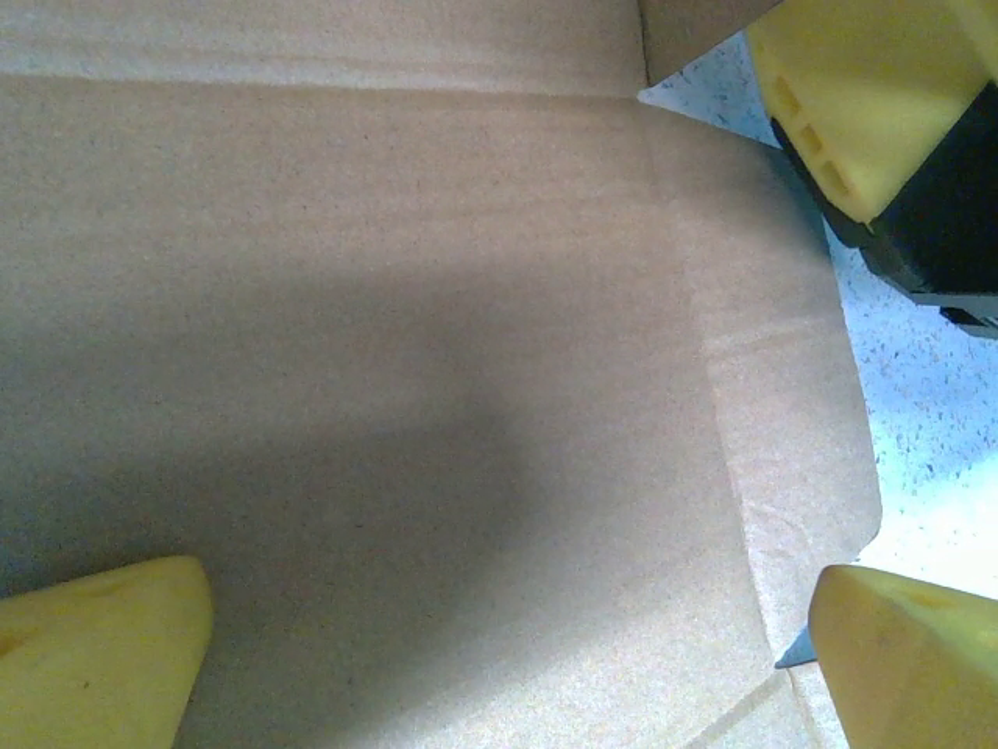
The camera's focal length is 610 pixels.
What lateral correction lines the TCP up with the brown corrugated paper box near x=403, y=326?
Left: 21 millimeters.
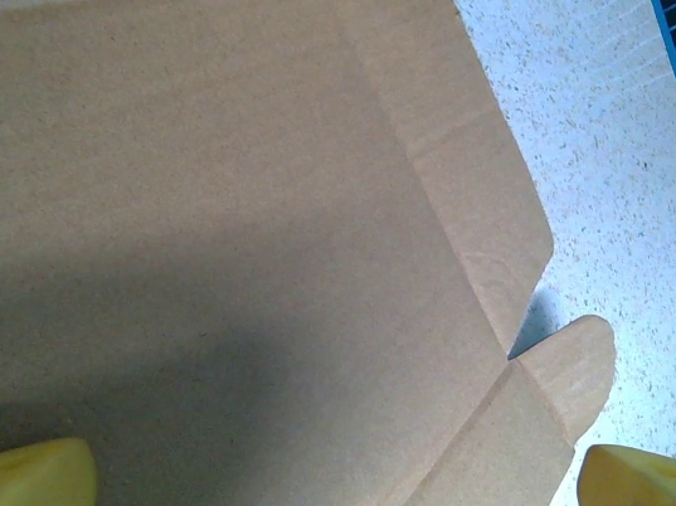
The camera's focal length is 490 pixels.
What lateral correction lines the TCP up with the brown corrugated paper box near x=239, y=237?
Left: 26 millimeters.
